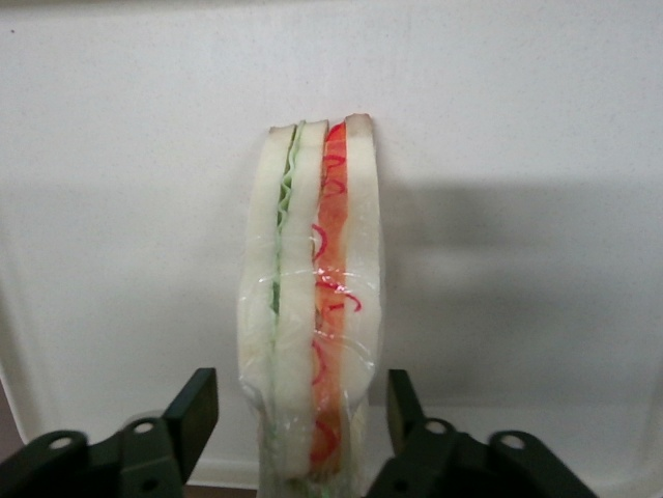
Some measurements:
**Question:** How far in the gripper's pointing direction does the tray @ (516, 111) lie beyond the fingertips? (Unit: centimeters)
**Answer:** 2.7

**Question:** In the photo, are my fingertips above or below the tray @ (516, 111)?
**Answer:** below

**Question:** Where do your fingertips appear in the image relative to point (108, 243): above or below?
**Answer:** below

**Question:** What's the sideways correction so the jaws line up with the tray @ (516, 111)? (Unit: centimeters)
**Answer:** 9.1 to the right

